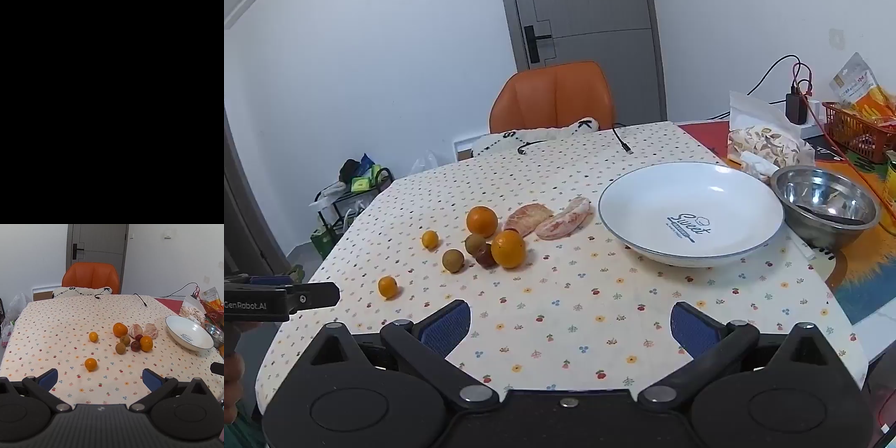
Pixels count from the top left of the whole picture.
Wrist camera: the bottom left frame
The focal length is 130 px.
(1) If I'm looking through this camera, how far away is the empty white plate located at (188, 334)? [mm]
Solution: About 434 mm.
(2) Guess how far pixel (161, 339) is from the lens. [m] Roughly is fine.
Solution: 0.39 m, roughly.
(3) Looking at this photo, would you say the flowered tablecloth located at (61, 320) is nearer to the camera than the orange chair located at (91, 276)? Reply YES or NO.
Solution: YES.
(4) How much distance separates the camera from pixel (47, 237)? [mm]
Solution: 1120 mm.
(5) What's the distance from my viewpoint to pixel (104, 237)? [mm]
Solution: Depth: 1423 mm.
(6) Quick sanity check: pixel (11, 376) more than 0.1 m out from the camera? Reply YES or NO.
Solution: YES.
